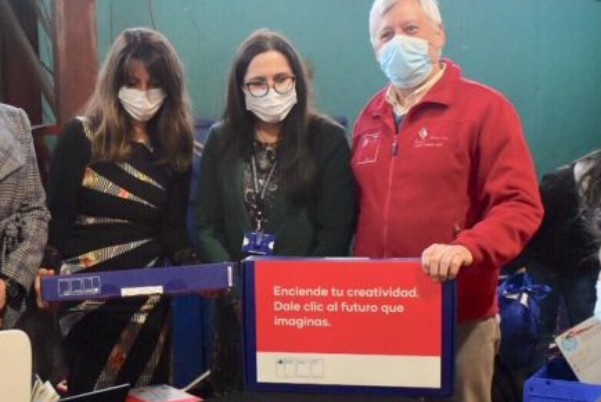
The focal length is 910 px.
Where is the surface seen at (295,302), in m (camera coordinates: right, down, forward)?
(-0.01, 0.23, 2.07)

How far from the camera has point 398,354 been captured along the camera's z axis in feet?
6.66

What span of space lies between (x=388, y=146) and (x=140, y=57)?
0.70 m

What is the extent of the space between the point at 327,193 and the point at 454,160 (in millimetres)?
349

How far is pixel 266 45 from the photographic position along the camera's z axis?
2.48 metres

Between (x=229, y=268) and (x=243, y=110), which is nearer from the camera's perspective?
(x=229, y=268)

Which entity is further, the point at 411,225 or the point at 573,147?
the point at 573,147

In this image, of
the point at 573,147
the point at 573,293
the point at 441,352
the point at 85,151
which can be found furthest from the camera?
the point at 573,147

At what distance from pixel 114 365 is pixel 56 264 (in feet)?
1.03

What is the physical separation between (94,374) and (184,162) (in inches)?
24.6

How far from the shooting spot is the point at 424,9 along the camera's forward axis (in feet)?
7.96

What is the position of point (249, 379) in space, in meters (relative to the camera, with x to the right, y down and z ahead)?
(-0.12, 0.42, 2.10)

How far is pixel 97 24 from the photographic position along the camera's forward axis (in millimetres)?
3830

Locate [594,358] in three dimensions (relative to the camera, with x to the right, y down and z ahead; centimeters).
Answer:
(98, 53, 309)

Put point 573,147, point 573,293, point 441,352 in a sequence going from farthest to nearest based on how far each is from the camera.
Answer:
point 573,147
point 573,293
point 441,352

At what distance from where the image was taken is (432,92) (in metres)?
2.40

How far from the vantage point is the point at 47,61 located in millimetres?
3642

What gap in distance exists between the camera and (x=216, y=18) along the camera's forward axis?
4329 millimetres

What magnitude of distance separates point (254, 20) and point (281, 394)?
110 inches

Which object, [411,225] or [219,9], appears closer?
[411,225]

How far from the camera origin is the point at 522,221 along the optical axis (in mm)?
2215

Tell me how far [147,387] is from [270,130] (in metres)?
0.79

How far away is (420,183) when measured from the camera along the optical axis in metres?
2.34
